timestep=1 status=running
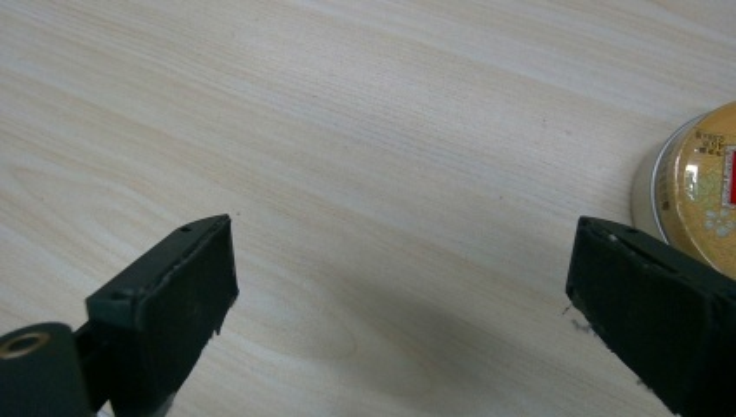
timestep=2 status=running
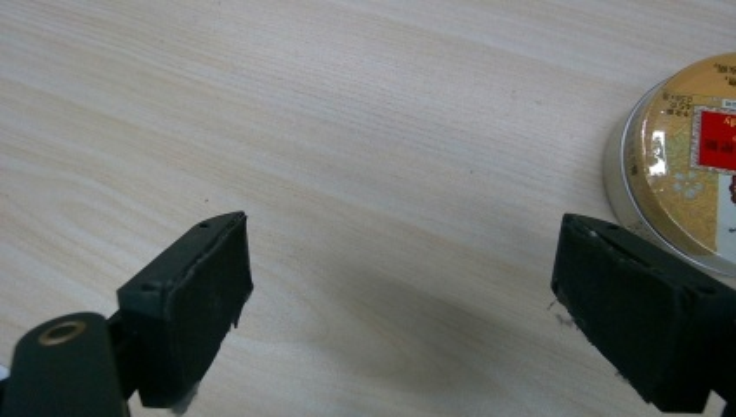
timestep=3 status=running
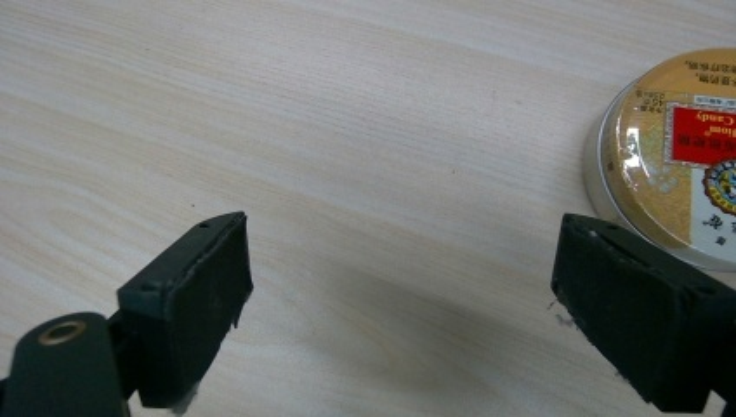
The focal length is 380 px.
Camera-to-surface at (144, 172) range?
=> 0.161 metres
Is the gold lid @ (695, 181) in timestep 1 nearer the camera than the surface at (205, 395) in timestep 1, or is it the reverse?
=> the gold lid @ (695, 181) in timestep 1
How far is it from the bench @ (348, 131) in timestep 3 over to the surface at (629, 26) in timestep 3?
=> 0.122 metres
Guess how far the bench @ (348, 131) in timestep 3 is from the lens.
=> 0.155 metres
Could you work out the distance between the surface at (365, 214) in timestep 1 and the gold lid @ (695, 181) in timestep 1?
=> 0.111 metres
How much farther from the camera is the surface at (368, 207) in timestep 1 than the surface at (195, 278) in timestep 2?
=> 0.083 metres
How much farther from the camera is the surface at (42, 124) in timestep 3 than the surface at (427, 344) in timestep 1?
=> 0.035 metres
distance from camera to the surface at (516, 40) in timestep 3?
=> 0.156 metres
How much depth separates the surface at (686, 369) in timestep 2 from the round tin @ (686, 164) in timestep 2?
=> 0.054 metres
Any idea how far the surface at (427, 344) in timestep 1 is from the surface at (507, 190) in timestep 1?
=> 0.067 metres
